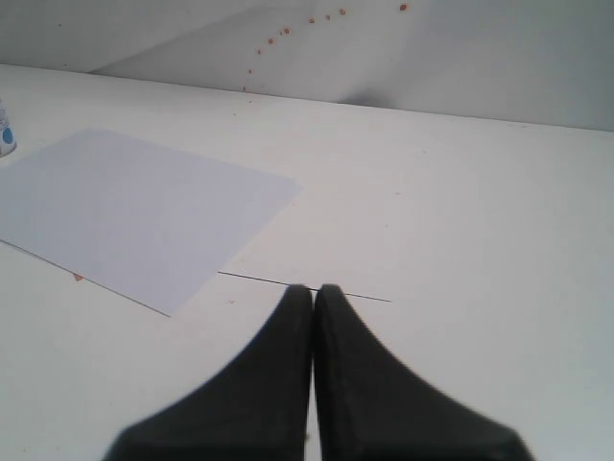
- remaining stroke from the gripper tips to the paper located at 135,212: 32.4 cm
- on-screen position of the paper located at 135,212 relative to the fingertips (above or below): above
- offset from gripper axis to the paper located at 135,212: 16.0 cm to the left, 8.6 cm down
